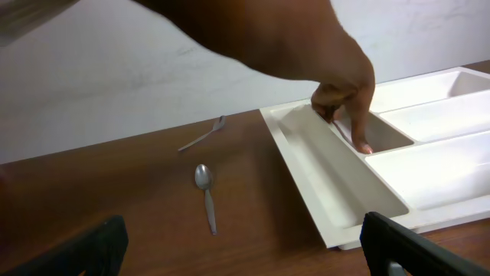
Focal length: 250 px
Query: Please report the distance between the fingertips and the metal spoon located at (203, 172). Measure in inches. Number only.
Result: 12.3
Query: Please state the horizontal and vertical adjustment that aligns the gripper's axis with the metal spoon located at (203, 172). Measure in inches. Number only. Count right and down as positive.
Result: [-2.7, 6.0]
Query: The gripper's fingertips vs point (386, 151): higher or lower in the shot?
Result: lower
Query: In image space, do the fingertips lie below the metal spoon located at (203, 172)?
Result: yes
